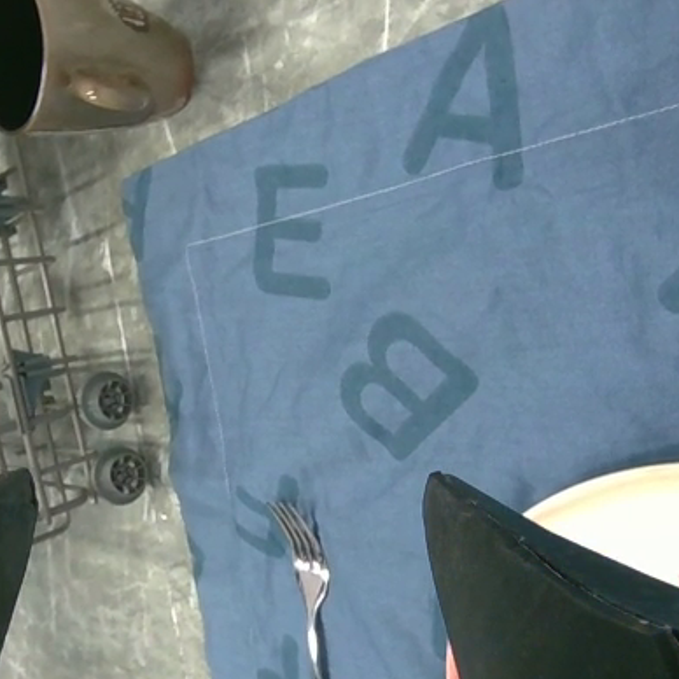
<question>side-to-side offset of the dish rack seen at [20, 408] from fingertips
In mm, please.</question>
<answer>Left: 123 millimetres</answer>
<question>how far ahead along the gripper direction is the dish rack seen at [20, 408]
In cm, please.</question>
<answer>16 centimetres</answer>
